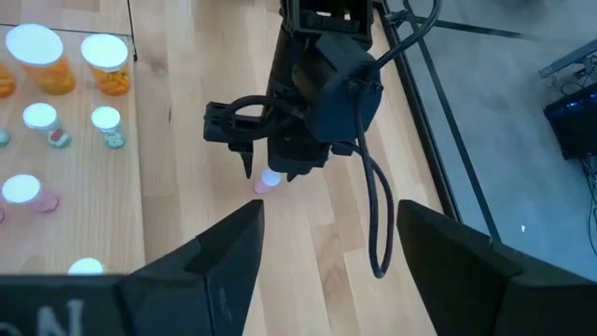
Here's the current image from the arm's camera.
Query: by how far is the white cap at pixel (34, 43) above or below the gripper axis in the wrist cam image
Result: up 6.6 cm
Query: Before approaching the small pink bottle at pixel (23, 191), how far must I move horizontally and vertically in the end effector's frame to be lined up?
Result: left 26.3 cm / down 6.2 cm
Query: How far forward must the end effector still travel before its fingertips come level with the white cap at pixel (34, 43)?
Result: 23.9 cm
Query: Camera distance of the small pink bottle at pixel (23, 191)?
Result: 27.2 cm
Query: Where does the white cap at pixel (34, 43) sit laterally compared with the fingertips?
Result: left 28.8 cm
